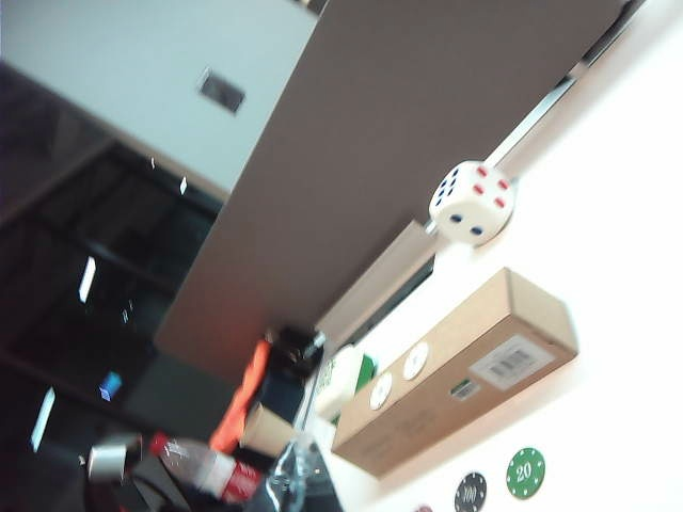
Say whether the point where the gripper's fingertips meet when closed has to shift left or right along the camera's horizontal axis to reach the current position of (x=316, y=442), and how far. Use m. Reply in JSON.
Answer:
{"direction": "left", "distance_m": 0.043}

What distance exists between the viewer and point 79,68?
11.756ft

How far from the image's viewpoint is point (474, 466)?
42.8cm

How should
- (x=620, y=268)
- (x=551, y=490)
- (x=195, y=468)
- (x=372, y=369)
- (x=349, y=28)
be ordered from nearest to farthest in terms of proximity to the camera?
(x=551, y=490)
(x=620, y=268)
(x=349, y=28)
(x=372, y=369)
(x=195, y=468)

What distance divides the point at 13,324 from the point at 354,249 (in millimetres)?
3525

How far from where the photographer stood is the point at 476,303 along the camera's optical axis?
0.44 metres

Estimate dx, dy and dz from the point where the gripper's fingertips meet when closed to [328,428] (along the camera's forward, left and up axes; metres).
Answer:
(0.696, 0.023, -0.246)

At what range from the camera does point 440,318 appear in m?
0.65

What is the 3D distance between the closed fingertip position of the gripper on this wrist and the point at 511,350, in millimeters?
339

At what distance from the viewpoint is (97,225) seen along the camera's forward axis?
13.109ft

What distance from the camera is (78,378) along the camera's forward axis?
11.461 feet

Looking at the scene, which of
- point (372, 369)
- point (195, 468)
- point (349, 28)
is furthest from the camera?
point (195, 468)

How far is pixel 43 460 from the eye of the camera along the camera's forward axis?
3138 millimetres

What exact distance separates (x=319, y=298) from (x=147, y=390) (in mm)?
3090

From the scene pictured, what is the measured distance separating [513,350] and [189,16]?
3865 millimetres

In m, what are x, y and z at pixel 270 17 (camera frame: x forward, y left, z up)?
(3.634, 0.575, 1.767)

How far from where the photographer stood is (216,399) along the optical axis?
148.41 inches

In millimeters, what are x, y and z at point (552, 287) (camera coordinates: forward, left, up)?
(468, -197, -32)

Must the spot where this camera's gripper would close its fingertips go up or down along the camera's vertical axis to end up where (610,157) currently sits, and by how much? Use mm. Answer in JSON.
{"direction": "up", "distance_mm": 137}

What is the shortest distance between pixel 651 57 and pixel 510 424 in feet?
1.40

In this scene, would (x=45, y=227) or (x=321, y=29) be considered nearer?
(x=321, y=29)

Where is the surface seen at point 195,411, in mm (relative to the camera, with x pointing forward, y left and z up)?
(3675, 1145, -1182)

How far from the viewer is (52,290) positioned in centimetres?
367.1

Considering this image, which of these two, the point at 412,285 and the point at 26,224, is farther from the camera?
the point at 26,224

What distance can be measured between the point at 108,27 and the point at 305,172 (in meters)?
3.50

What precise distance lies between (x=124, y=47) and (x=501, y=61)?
3665 mm

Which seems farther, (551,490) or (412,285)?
(412,285)
